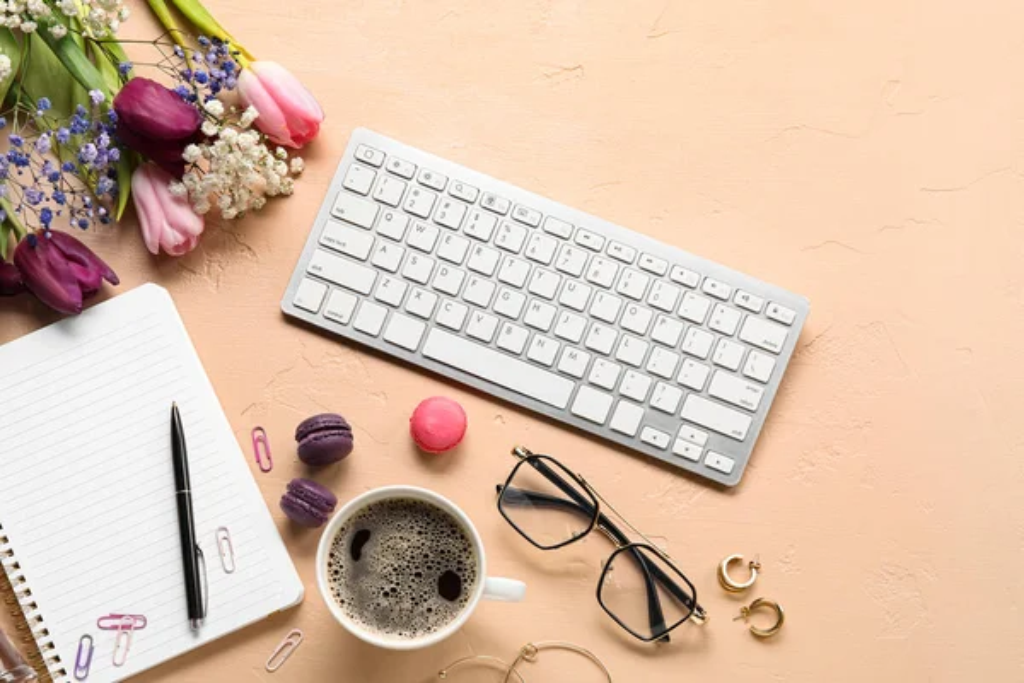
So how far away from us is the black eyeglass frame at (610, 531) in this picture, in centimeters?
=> 92
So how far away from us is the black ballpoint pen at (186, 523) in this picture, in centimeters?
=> 90
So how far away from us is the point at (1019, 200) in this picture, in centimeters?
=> 94
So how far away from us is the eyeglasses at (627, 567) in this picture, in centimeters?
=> 92
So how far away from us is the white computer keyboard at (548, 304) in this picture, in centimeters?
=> 92
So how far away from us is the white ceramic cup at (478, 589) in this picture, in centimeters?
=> 86
